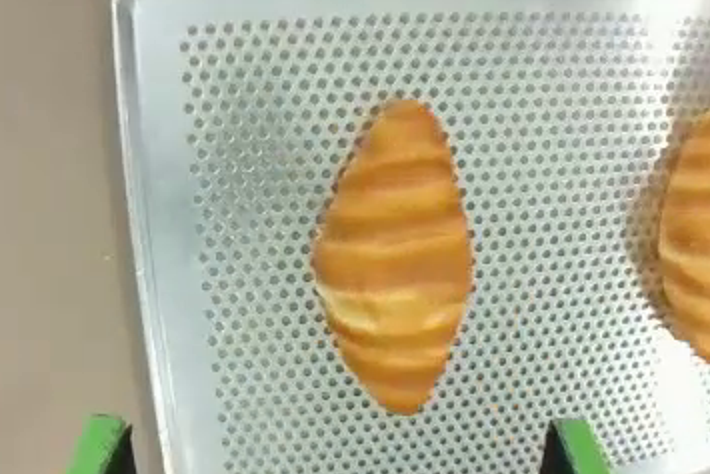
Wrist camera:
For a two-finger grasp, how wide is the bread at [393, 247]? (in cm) 6.8 cm.
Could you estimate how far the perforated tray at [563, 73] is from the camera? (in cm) 34.2 cm.
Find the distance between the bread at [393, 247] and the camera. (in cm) 30.2 cm.
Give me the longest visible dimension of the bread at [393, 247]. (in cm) 12.8 cm.
